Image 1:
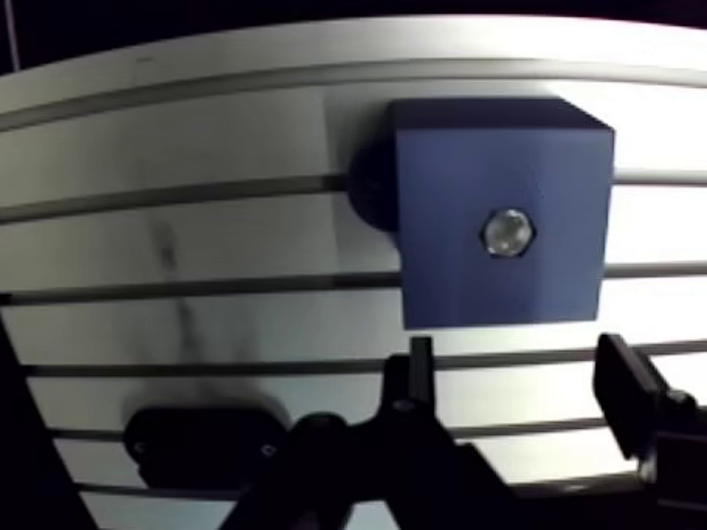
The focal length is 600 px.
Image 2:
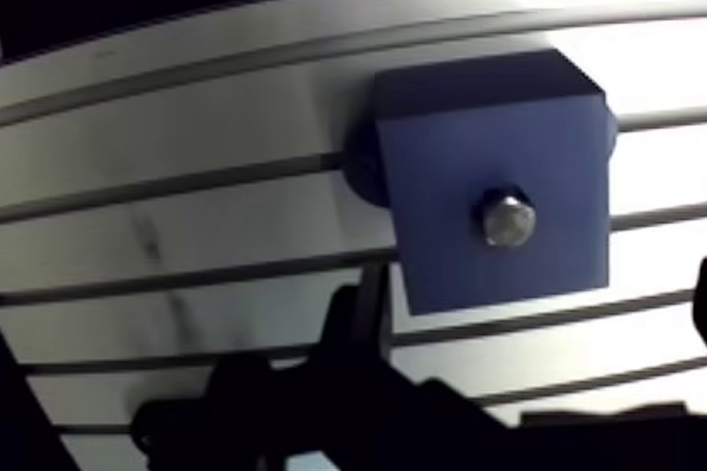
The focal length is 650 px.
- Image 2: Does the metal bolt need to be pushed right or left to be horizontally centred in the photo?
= left
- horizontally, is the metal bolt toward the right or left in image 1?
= right
